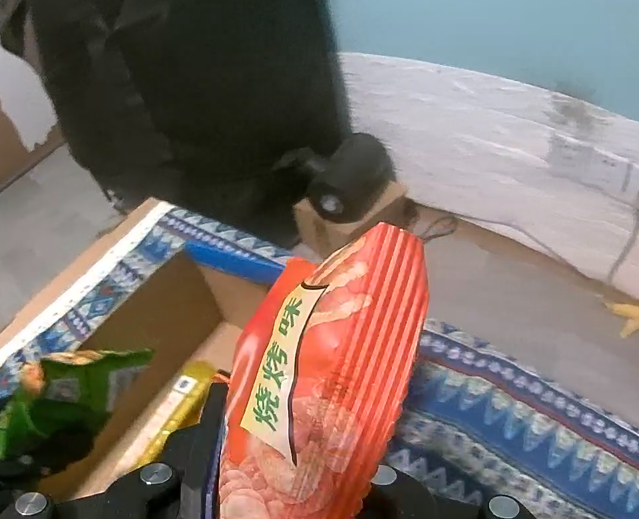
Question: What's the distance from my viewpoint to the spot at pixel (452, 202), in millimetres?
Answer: About 968 mm.

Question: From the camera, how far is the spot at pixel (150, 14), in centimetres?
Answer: About 53.2 cm from the camera.

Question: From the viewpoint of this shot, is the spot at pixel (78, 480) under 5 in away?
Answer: no

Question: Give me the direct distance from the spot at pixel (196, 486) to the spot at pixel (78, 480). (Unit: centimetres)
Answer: It comes to 34.7 cm.

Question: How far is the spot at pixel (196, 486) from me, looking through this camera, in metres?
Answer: Somewhere near 0.071 m.

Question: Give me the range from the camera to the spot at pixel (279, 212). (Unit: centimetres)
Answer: I'd say 95.8 cm.

